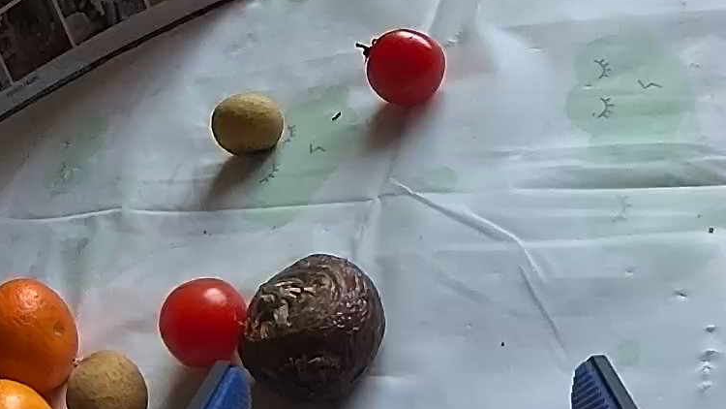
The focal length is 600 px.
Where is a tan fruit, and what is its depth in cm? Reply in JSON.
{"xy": [106, 390], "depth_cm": 14.7}
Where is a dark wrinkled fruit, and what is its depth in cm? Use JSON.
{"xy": [311, 337], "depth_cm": 14.0}
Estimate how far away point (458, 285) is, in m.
0.16
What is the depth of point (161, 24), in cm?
35.6
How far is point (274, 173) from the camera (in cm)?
22.0
